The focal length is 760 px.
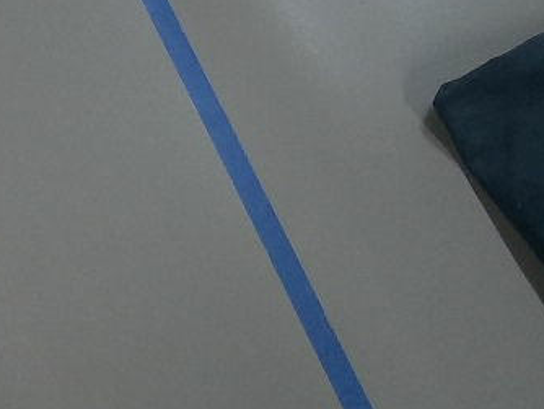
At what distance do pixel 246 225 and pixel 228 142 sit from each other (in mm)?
35

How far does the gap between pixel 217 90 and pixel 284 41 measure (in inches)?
1.49

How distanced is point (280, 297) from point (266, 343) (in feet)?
0.059

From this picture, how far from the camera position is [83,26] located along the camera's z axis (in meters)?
0.307

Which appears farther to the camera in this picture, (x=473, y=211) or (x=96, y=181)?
(x=473, y=211)

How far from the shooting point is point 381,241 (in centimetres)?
30.3

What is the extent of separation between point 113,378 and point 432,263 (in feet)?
0.426

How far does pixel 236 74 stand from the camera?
313 mm

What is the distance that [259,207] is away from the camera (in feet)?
0.978

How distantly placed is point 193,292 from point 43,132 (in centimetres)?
8.5

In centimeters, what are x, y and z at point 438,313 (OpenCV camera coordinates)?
(6.4, 4.2, 29.9)

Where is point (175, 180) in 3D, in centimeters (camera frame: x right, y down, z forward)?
(-3.8, -1.0, 29.5)

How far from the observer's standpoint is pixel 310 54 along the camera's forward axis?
32.2 cm

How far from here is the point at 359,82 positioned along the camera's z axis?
1.057 feet

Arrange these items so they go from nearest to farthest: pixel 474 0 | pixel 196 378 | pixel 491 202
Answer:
pixel 196 378
pixel 491 202
pixel 474 0

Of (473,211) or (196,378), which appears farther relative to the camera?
(473,211)

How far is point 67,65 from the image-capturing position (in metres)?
0.300

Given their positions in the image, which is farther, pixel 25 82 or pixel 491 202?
pixel 491 202

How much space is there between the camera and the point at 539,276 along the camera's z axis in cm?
31.2

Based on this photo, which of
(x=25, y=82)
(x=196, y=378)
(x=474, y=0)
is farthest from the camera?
(x=474, y=0)

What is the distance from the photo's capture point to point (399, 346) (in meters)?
0.292

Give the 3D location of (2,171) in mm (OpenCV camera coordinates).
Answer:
(-102, -12, 283)
